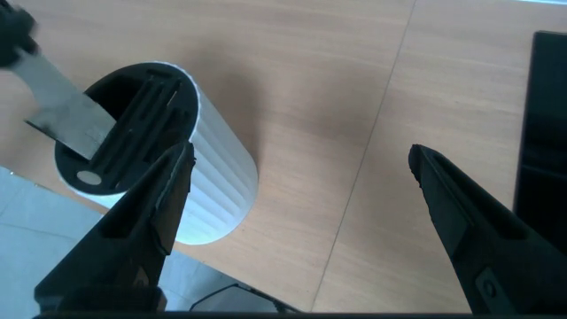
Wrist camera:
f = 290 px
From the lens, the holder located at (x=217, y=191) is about 33.7 cm away.
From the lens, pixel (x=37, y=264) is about 141.9 cm away.
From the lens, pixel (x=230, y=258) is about 40.6 cm away.
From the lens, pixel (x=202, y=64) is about 61.1 cm away.
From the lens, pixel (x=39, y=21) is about 82.7 cm away.
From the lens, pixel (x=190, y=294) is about 119.0 cm away.
